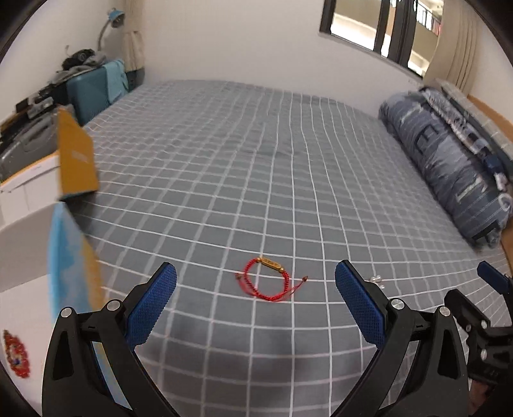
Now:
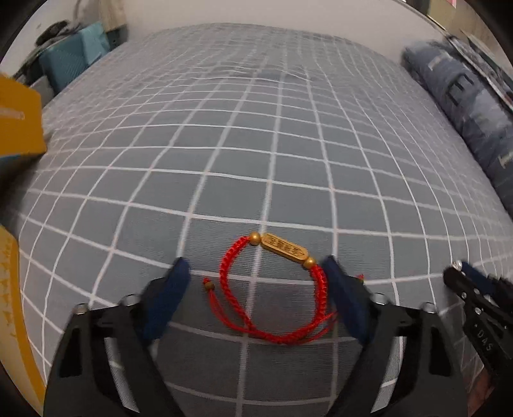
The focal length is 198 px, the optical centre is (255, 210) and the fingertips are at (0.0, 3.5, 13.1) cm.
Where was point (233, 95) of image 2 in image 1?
[242, 173]
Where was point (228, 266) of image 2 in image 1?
[247, 269]
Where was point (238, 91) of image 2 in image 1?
[244, 169]
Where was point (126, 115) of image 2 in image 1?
[172, 179]
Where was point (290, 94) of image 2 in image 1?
[278, 172]
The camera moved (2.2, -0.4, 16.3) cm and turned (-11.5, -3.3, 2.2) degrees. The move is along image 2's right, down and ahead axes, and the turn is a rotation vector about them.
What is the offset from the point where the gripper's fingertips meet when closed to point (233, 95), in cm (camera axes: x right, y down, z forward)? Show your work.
Same point in image 1: (242, 173)
Lens distortion: too large to triangulate
Depth ≈ 24.3 cm
Right of the camera ≈ -3.1 cm
Down from the camera ≈ -16.3 cm
Offset = (right, down, depth) - fingertips = (-3.1, -16.3, 24.3) - (0.0, 3.5, 13.1) = (-3.1, -19.8, 11.2) cm
Between the fingers? no
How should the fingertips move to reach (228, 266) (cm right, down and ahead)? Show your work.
Same point in image 1: (247, 269)
Lens distortion: small
With the camera's turn undone = (247, 269) rotated by (11.5, 3.3, -2.2) degrees = (260, 228)
Shift in y = 228 - 266 = -38 px
Pixels from centre = 228 - 210 = 18 px
Depth = (focal length × move down - pixels from centre × move ahead) / shift = (198 × (-0.4) - 18 × 16.3) / (-38) = (-79.2 - 293.4) / (-38) = -372.6 / (-38) = 9.8 cm
Right of the camera = (x - centre x) × depth / focal length = (228 - 255) × 9.8 / 198 = -1.3 cm
Down from the camera = (y - centre y) × depth / focal length = (266 - 210) × 9.8 / 198 = 2.8 cm
Offset = (right, down, depth) - fingertips = (-1.3, 2.8, 9.8) - (0.0, 3.5, 13.1) = (-1.3, -0.7, -3.3) cm
Between the fingers? maybe
